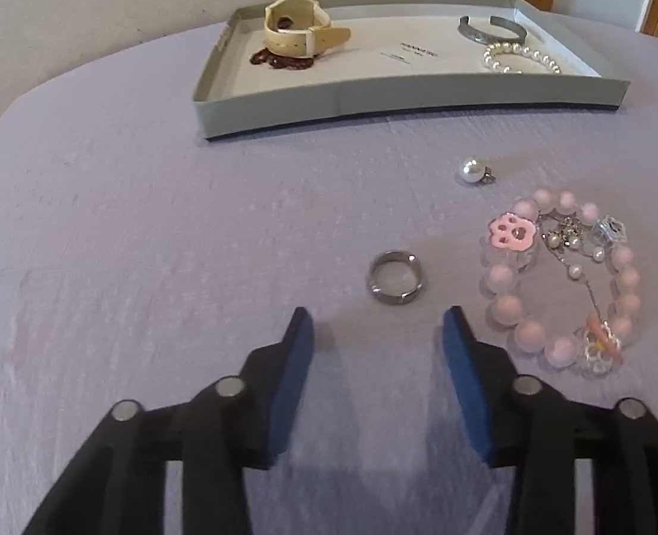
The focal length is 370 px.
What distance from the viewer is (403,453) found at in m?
0.106

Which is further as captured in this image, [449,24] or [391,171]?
[449,24]

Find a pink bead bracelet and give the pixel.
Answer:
[501,279]

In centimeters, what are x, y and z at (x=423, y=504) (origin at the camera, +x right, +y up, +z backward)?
(2.7, -7.6, -9.6)

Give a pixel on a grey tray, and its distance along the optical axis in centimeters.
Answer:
[410, 102], 18.9 centimeters

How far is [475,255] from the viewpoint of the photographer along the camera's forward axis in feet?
0.469

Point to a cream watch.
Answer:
(297, 30)

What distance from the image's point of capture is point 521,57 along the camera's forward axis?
0.777ft

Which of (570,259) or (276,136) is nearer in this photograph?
(570,259)

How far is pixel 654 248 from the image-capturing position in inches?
5.14

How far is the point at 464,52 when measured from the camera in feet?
0.793

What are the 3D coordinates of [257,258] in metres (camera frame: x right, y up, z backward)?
(-0.030, 0.003, -0.154)

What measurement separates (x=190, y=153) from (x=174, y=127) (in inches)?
1.56

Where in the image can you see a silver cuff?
(491,30)

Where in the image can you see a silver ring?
[394, 285]

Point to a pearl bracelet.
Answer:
(522, 51)

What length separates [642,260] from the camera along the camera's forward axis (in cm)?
12.8

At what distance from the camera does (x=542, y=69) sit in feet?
0.739

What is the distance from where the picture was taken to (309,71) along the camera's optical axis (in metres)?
0.237

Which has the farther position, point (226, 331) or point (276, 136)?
point (276, 136)

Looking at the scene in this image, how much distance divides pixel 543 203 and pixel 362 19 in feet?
0.879

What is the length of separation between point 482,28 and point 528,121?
164 millimetres

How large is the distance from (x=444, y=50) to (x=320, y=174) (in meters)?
0.172
